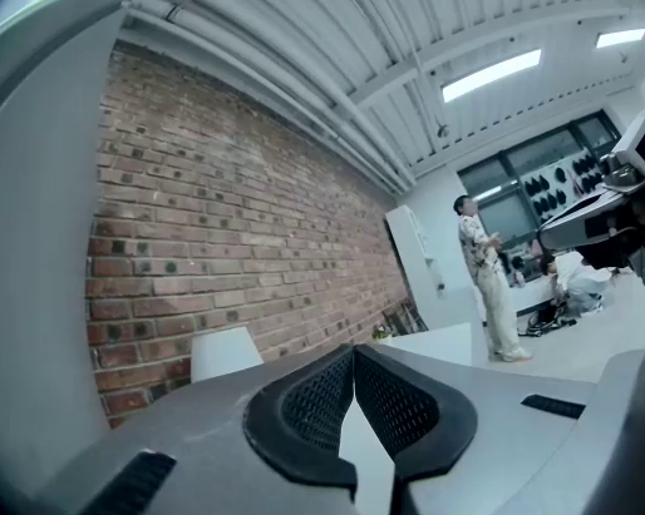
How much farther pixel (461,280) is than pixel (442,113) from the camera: 0.53 m.
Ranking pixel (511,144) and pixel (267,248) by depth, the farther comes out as pixel (511,144).
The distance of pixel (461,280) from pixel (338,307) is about 2.26 m.
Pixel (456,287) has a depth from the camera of 2.31 m.
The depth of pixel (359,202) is 1.78 m.
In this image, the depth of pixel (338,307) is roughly 1.04 m.
